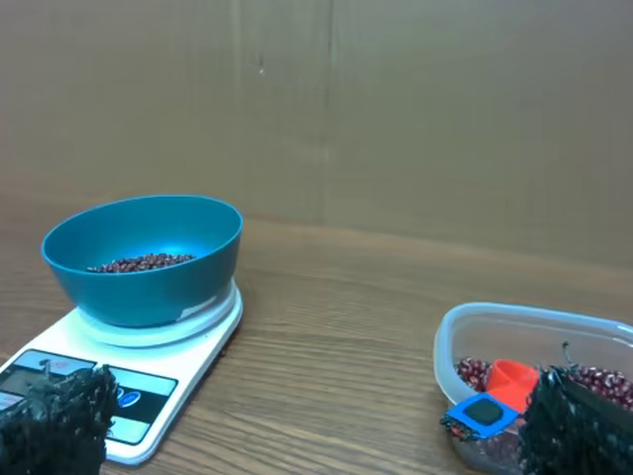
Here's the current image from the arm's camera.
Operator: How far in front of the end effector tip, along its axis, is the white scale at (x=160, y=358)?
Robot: about 199 mm
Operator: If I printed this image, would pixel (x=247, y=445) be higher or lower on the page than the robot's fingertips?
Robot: lower
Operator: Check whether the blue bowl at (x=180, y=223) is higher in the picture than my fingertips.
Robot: yes
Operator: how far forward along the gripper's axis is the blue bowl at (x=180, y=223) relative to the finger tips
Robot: about 350 mm
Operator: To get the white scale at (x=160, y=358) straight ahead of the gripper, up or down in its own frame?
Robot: down
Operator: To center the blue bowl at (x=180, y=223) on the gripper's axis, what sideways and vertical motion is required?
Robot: 158 mm left and 108 mm down
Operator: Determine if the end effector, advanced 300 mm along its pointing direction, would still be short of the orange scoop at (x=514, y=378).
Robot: no
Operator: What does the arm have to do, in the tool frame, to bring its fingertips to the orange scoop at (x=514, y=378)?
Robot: 136 mm right, 149 mm down and 166 mm forward
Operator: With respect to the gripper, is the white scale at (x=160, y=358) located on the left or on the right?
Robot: left
